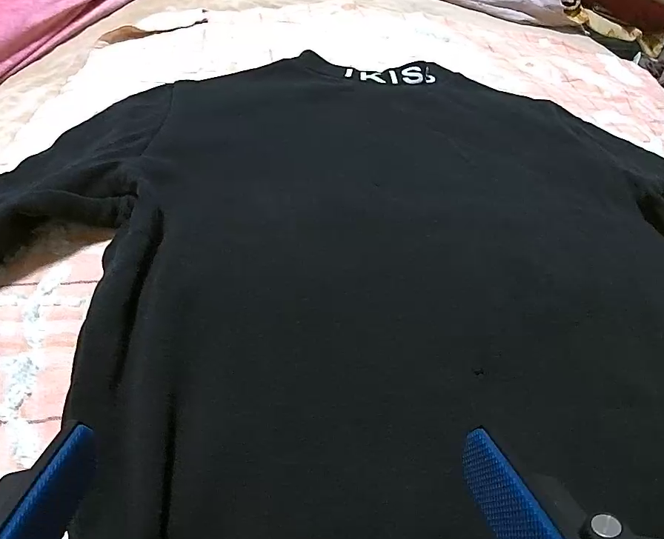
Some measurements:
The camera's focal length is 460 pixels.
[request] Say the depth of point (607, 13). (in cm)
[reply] 139.3
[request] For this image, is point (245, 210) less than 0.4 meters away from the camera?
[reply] Yes.
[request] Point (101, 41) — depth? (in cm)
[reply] 50.9
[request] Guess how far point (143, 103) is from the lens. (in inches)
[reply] 12.6
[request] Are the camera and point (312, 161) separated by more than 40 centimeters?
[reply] No.
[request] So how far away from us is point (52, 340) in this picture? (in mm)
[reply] 186
